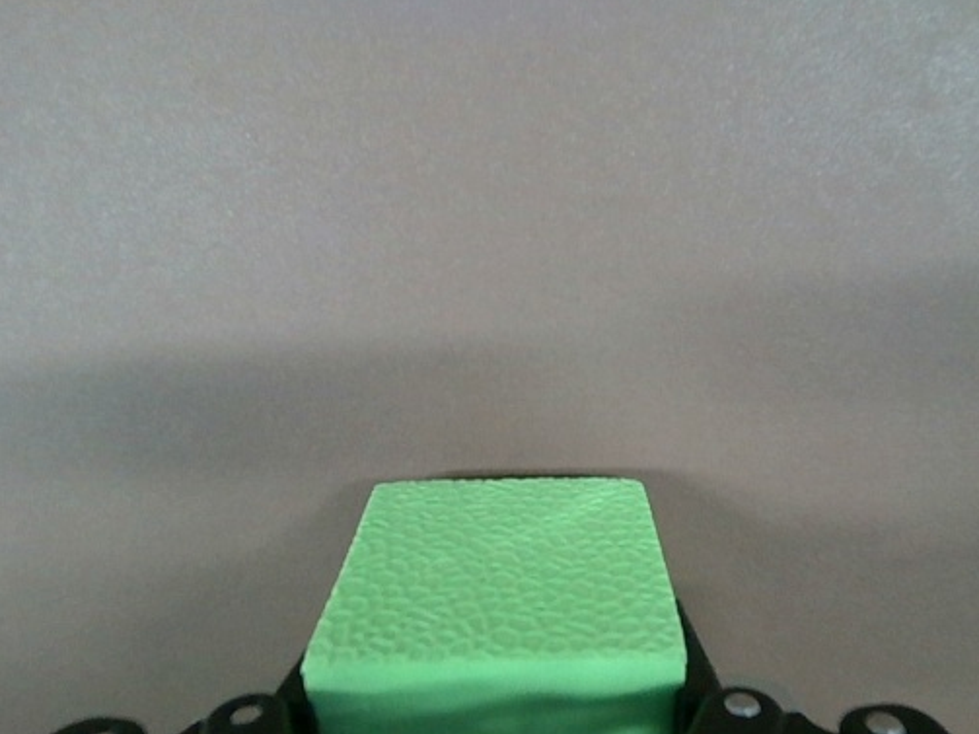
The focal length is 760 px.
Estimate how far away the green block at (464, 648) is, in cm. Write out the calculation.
Real size: about 5.9 cm
Endpoints: (308, 648), (684, 648)
Size in pixels = 684 - 308 = 376 px
Depth = focal length * real size / size in pixels = 760 * 5.9 / 376 = 11.9 cm
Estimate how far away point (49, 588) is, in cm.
19.1
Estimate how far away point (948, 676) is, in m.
0.185
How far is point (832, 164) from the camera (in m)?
0.168
